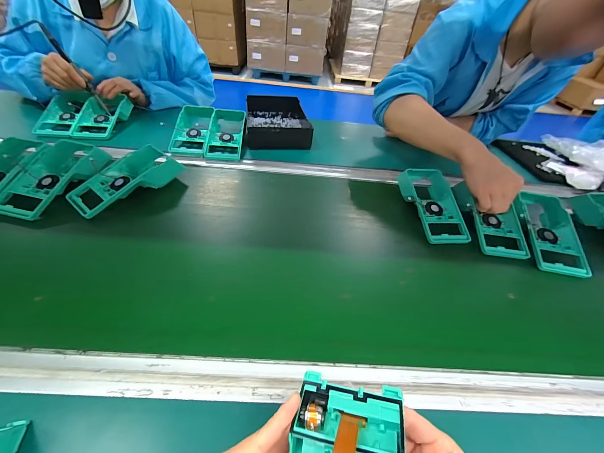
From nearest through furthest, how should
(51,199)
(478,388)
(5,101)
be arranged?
(478,388) < (51,199) < (5,101)

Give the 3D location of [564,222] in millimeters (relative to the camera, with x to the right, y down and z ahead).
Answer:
(489, -7, 500)

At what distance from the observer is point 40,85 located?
0.650 m

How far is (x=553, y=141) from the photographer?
2.785 feet

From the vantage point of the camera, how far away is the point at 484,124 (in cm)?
76.1

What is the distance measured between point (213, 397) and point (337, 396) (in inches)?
5.64

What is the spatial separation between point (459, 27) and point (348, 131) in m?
0.331

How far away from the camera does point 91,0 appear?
40.4cm

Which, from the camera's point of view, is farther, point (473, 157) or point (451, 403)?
point (473, 157)

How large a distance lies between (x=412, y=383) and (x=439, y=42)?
70.0cm

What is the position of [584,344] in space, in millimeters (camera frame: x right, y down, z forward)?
(495, 207, 470)

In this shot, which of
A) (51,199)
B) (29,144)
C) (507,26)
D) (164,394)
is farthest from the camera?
(507,26)

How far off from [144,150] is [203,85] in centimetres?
49.4

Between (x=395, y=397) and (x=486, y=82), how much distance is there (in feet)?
2.676

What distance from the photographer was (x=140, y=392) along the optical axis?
0.872 ft

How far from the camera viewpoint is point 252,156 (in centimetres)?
65.1

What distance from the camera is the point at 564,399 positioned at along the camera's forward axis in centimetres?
29.5

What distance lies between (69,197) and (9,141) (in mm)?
197

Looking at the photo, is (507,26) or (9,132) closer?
(507,26)

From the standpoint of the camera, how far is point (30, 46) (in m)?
0.681

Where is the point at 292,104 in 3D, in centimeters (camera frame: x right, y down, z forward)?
(-2.9, -37.4, 82.4)

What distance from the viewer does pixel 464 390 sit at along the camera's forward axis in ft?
0.955

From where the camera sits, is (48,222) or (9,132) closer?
(48,222)
